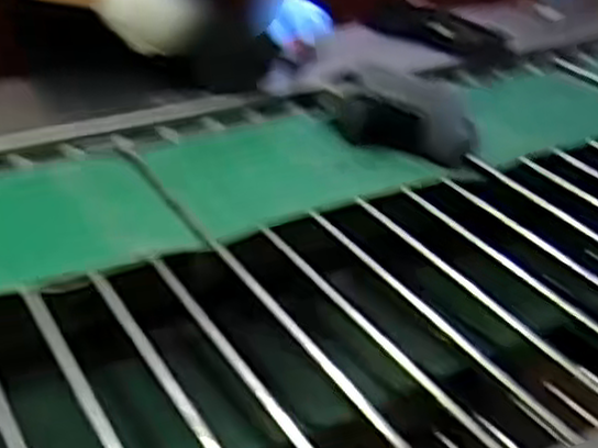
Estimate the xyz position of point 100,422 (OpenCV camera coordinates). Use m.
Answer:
(-0.173, 0.174, 0.745)

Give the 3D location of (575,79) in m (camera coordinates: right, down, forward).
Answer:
(0.518, -0.272, 1.571)

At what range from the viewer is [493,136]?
129.6cm

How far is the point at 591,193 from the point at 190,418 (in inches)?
25.98

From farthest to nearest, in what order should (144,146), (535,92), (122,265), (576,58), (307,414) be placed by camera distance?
(576,58) → (535,92) → (144,146) → (122,265) → (307,414)

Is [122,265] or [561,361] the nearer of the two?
[561,361]

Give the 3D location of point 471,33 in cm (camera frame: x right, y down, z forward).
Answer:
(33.6, -37.0, 166.2)

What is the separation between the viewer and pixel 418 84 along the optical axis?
1275 mm

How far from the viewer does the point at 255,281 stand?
3.076ft

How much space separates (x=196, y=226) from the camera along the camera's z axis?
3.420ft

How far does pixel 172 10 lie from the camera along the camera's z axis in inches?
52.34

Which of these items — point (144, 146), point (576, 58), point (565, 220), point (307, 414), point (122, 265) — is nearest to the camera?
point (307, 414)

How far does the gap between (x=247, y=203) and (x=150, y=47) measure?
37.6 cm

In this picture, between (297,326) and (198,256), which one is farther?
(198,256)

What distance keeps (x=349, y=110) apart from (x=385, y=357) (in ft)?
1.647

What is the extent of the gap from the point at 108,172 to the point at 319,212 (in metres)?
0.276

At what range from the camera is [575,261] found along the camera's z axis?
985 millimetres

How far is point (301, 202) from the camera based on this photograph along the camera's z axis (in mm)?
1083

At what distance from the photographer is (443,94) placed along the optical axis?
1260 mm

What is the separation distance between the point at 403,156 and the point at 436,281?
0.305 meters

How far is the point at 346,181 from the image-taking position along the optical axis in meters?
1.140

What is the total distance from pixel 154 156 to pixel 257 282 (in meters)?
0.347

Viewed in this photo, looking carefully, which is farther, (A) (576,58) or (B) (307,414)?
(A) (576,58)
